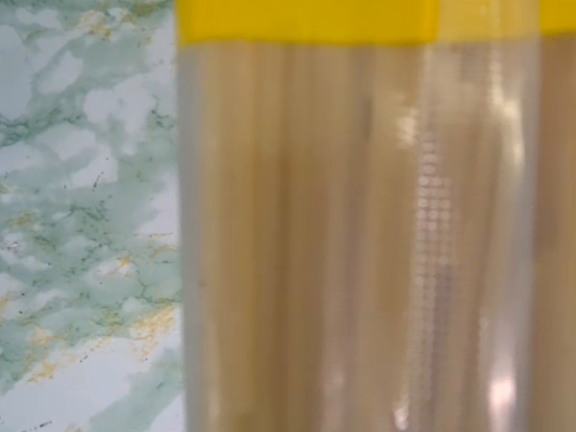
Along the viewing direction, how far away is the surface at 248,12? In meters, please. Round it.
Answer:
About 0.06 m from the camera.
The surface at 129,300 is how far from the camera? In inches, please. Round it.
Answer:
Close to 16 in.
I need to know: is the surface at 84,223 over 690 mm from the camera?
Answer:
nope
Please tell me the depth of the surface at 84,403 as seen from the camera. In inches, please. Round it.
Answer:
It's about 16 in away.
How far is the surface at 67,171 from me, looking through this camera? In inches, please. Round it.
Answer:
Estimated at 17 in.
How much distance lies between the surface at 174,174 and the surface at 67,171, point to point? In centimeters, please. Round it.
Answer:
They're about 9 cm apart.
